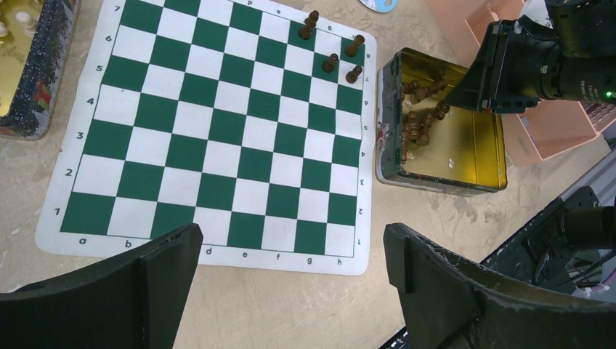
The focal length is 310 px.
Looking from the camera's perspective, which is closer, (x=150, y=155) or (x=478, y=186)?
(x=150, y=155)

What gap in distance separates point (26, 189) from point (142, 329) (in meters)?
0.277

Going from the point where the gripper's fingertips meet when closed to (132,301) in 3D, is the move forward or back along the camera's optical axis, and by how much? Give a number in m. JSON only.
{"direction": "back", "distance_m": 0.058}

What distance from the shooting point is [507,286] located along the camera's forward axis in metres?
0.075

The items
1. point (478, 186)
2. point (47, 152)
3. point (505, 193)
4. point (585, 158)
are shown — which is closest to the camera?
point (47, 152)

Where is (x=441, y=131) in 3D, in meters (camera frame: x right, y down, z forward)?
(0.189, -0.067, 0.458)

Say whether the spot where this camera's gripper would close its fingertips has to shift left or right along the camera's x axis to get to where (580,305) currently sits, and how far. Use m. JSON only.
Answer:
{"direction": "right", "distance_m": 0.048}

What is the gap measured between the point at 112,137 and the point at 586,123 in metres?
0.613

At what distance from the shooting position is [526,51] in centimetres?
32.3

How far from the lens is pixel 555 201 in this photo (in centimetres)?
51.8

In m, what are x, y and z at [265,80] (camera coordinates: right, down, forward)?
(-0.057, -0.118, 0.379)

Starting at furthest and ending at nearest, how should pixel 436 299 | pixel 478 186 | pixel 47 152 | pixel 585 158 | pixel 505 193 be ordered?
pixel 585 158, pixel 505 193, pixel 478 186, pixel 47 152, pixel 436 299

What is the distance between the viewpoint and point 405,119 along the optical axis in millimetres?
435

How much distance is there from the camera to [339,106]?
1.335ft

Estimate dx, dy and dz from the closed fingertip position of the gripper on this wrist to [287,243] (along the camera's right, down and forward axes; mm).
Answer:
(-21, 48, 201)

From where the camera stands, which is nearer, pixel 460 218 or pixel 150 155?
pixel 150 155

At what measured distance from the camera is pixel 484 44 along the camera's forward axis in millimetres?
359

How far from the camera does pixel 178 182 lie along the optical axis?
32.2 cm

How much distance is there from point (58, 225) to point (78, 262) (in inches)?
1.47

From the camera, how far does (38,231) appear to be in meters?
0.274

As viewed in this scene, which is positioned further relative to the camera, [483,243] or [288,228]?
[483,243]

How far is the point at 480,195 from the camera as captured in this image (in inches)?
18.28

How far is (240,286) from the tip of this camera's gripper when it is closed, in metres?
0.208

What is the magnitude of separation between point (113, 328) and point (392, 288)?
353 millimetres

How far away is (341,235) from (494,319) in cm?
31.0

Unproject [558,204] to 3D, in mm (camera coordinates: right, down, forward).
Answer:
(413, 45, 517)

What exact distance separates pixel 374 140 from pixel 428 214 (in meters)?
0.126
